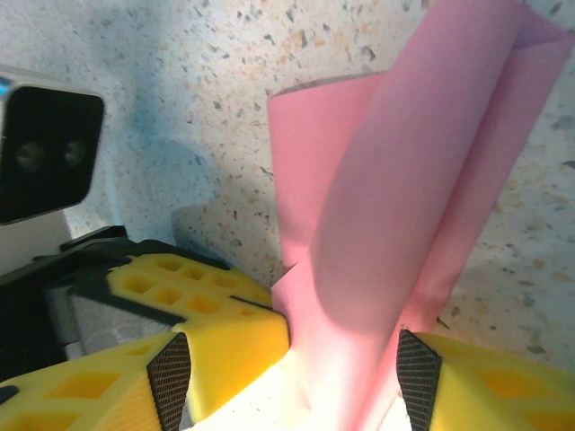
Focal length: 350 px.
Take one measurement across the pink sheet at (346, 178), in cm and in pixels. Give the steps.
Physical span ≈ 6.8 cm
Edges: (271, 141), (473, 242)
Span in pixels = √((473 - 271)² + (242 - 141)²) = 226 px
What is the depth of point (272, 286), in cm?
13.6
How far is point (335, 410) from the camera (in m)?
0.117
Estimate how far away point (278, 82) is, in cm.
11.1
